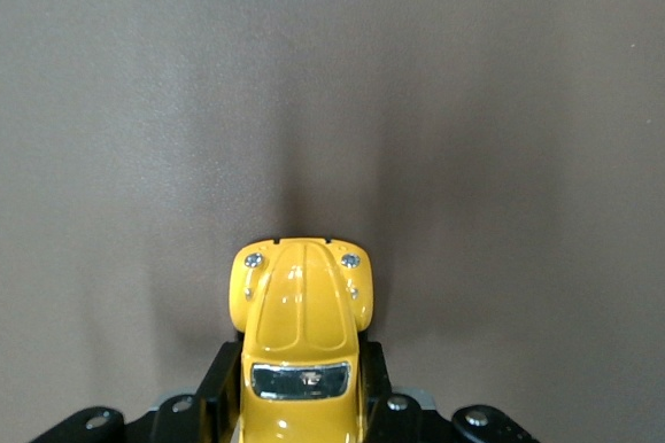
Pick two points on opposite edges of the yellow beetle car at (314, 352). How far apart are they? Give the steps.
Physical size ~ 3.5 cm
Edges: (242, 352), (357, 352)
Apparent size = 357 - 242 = 115 px
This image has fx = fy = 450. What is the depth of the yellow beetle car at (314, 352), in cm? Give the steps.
Distance = focal length * physical size / apparent size = 450 * 3.5 / 115 = 13.7 cm
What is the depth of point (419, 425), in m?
0.109
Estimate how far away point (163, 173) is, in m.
0.149
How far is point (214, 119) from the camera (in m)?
0.148
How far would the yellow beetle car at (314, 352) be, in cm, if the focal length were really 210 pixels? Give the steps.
Distance = focal length * physical size / apparent size = 210 * 3.5 / 115 = 6.4 cm
